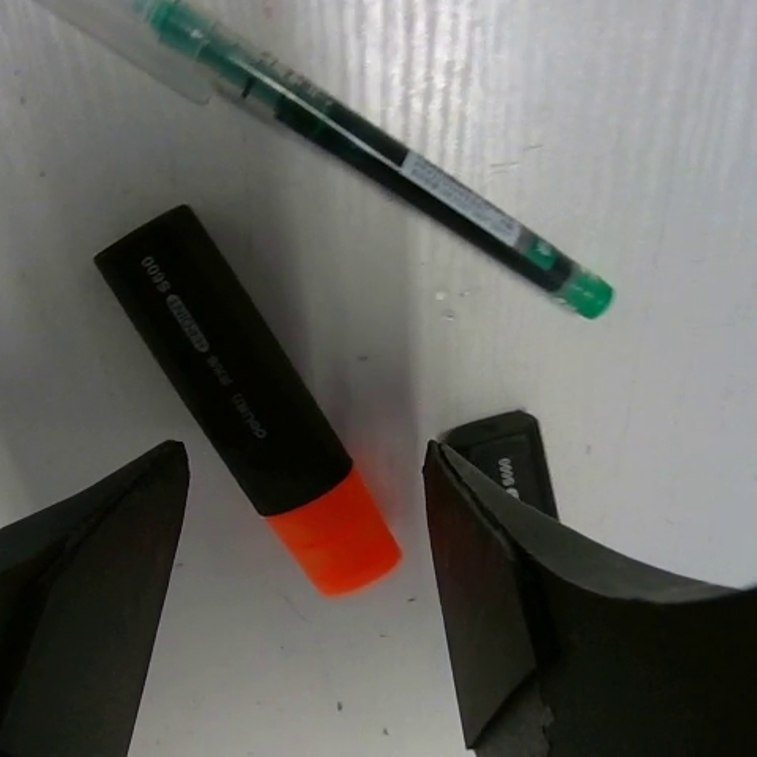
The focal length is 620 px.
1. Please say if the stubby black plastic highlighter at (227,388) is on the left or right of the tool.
I'd say left.
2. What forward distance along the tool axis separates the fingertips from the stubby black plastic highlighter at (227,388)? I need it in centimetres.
I'd say 0.6 centimetres.
